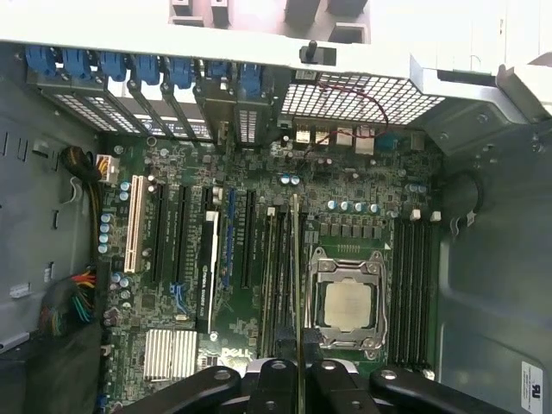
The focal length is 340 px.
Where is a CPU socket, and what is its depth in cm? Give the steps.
Location: (346, 308)
Endpoints: (344, 348), (349, 260)
Size in pixels = sqrt((349 - 344)^2 + (348 - 260)^2) = 88 px
Physical size: about 8.1 cm
Depth = focal length * physical size / size in pixels = 340 * 8.1 / 88 = 31.3 cm
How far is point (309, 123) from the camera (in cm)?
30.2
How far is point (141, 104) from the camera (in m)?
0.235
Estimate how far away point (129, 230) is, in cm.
29.6
